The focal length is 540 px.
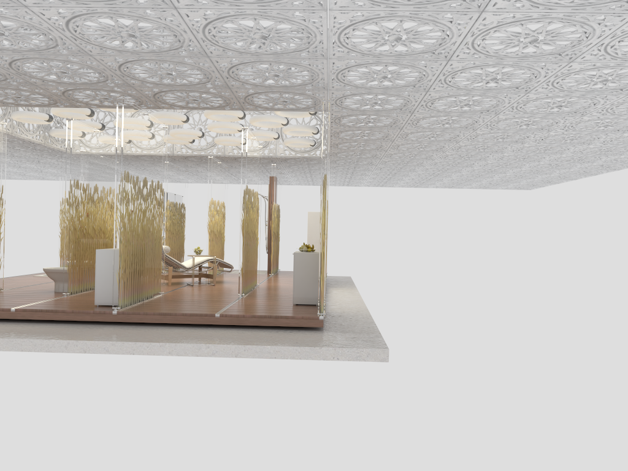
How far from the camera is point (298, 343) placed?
5.70 metres

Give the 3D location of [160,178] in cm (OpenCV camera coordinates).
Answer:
(-228, -85, 809)

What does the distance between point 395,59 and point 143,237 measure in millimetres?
4077

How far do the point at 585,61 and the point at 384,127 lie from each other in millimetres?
3874

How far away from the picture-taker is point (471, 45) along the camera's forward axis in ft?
16.8

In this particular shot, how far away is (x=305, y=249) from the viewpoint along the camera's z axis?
766 cm

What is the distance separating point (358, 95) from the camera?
277 inches

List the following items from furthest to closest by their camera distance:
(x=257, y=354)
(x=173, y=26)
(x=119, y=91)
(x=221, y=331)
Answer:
(x=119, y=91), (x=221, y=331), (x=257, y=354), (x=173, y=26)

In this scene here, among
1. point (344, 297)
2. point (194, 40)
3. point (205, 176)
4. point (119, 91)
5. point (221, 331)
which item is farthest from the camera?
point (205, 176)

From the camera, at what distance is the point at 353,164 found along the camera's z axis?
45.2 feet

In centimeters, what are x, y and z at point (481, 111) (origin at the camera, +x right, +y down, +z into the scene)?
(238, -177, 776)

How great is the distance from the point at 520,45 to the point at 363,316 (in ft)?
13.5

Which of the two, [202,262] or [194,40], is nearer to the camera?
[194,40]

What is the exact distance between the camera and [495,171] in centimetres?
1464

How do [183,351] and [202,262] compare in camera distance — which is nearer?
[183,351]

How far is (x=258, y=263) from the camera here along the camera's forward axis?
9.94m

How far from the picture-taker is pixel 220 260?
10491 mm

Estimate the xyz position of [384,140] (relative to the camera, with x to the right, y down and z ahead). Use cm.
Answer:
(134, -180, 1026)

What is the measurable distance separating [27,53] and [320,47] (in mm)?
3059

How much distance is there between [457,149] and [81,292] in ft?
24.9

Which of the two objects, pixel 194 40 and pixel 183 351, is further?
pixel 183 351

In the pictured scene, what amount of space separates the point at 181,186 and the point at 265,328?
8.16 meters

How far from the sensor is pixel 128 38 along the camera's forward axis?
16.9 ft
